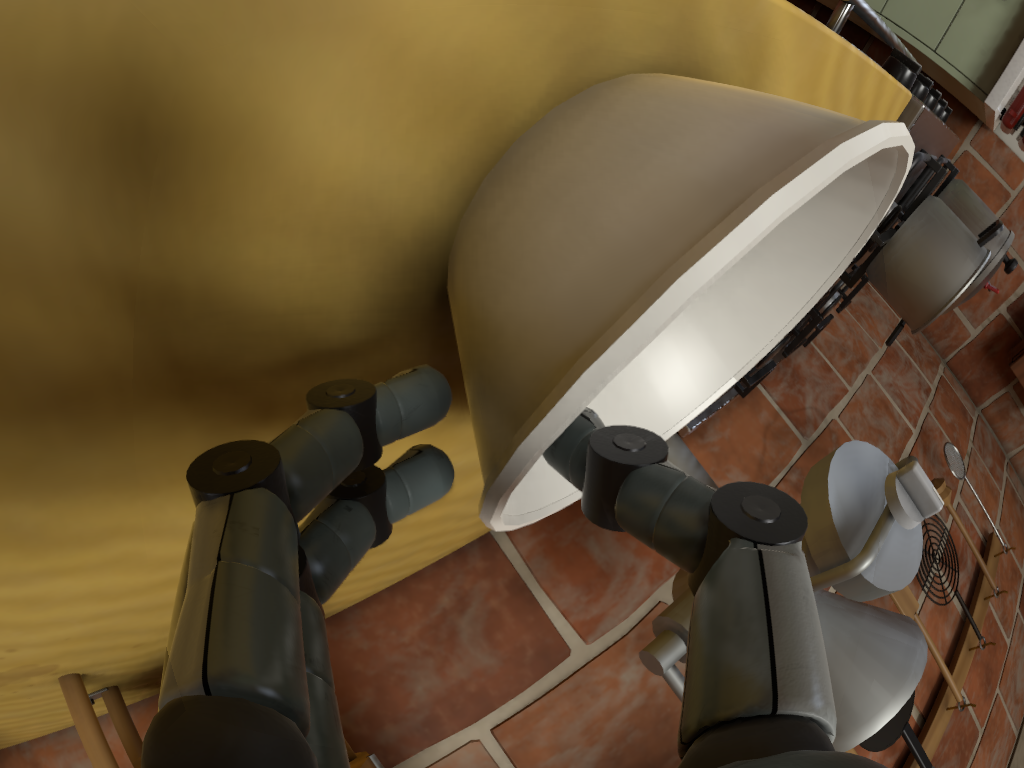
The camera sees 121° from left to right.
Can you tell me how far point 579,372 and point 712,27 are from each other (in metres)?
0.121

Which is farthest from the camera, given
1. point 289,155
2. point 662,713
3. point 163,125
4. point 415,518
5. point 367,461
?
point 662,713

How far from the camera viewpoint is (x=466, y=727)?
1.482 feet

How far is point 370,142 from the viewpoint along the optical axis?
89 millimetres

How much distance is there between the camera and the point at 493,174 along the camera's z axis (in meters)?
0.115

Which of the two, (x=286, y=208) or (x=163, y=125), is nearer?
(x=163, y=125)

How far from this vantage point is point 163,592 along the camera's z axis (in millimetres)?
190

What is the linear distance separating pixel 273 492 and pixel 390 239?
0.233ft

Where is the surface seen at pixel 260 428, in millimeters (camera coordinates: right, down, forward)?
(-83, 15, 144)

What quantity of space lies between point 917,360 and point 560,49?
162.1 centimetres

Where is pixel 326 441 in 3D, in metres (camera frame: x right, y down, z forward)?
(-0.035, 0.011, 0.087)

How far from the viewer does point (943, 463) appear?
903 mm

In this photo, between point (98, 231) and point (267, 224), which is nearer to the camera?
point (98, 231)

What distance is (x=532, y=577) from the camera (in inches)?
22.61

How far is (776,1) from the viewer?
10.8 cm

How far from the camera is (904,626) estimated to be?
0.259 meters

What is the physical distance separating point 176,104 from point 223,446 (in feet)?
0.200

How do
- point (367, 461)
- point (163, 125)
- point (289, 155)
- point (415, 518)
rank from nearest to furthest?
point (163, 125) → point (289, 155) → point (367, 461) → point (415, 518)

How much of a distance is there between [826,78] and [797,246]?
9.5cm

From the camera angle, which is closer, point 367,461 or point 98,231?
point 98,231

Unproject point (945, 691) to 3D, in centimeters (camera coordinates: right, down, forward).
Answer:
(84.2, 59.7, 52.5)

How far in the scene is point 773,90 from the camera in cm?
15.2

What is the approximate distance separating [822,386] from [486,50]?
3.551ft
